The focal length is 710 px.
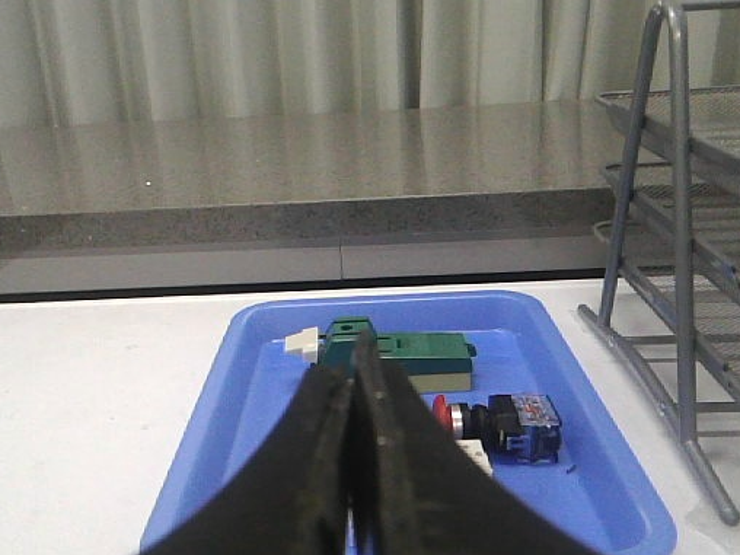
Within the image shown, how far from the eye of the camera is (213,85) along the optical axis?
4.081ft

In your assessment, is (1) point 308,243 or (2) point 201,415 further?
(1) point 308,243

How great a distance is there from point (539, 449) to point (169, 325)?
37.4 cm

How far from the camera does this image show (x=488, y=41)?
116.6 cm

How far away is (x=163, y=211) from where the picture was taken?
0.708m

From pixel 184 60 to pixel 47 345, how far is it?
0.743 meters

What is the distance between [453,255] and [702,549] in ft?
1.291

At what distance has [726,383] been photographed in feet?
1.322

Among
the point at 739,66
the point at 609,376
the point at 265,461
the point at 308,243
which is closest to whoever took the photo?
the point at 265,461

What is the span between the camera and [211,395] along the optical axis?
0.492 m

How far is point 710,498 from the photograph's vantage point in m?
0.417

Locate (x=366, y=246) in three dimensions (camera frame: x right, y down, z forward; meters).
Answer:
(-0.004, -0.031, 0.727)

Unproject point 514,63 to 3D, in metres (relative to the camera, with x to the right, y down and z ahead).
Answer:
(0.241, -0.356, 1.184)

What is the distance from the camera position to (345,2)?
1198 mm

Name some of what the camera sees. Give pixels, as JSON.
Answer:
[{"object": "grey stone ledge", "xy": [246, 193]}]

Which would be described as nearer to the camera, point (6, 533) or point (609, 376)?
point (6, 533)

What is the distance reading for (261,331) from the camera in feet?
2.023

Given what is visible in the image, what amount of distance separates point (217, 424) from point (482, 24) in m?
0.898
